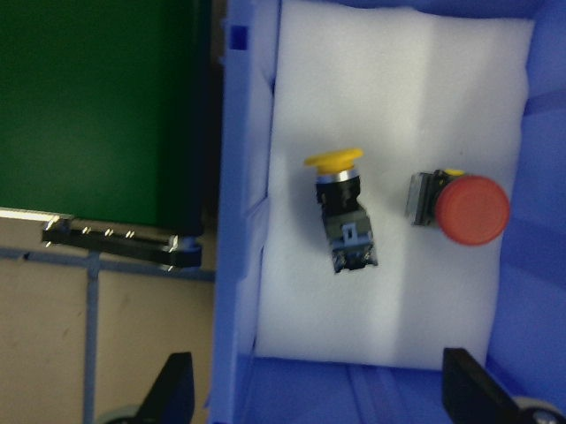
**what is distance of point [432, 396] to the camera
Use a full sentence.**
Relative to the camera, point [432, 396] sits at a depth of 28.6 cm.

**which one closer to camera, point [467, 23] or point [2, 284]? Use a full sentence.**
Point [467, 23] and point [2, 284] differ in depth, and the closer of them is point [467, 23].

**please estimate depth for point [390, 270]
Use a full sentence.**
The camera's distance to point [390, 270] comes out to 30.1 cm.

